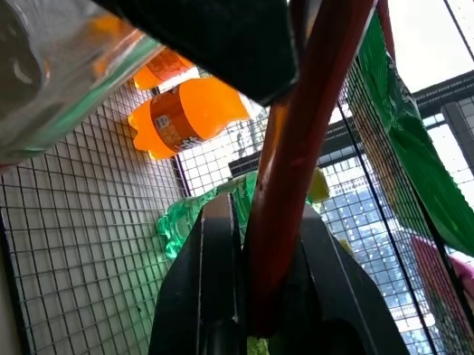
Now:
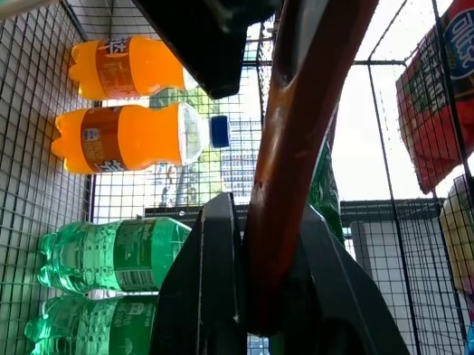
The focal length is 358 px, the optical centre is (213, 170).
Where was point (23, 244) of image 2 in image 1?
[146, 232]
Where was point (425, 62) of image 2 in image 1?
out of view
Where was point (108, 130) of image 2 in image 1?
[175, 112]
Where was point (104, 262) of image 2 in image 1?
hidden
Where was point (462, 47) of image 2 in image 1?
out of view
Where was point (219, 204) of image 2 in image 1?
on the gripper
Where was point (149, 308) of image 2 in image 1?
hidden
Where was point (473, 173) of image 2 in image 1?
out of view
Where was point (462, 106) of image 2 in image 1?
out of view
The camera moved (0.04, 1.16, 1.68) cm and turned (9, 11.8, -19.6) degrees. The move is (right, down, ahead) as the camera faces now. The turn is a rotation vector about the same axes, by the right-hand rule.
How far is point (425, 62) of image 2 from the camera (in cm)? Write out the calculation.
Match in image 1: out of view, so can't triangulate
Depth by eye: about 32.6 cm
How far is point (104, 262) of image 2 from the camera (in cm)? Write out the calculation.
Match in image 1: hidden, so can't triangulate
Depth by eye: about 27.9 cm
